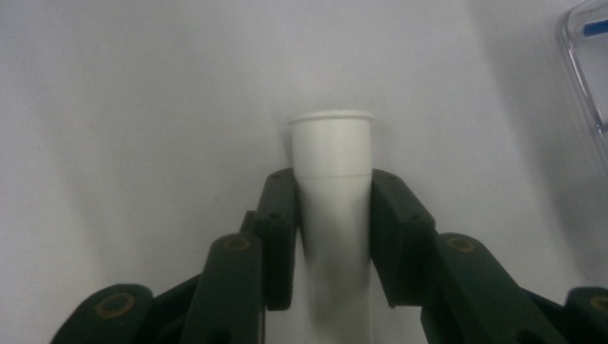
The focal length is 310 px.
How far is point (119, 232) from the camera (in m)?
0.110
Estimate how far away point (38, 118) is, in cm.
11.0
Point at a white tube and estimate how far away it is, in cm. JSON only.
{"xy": [331, 138], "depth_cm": 7.2}
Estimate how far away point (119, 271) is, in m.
0.110
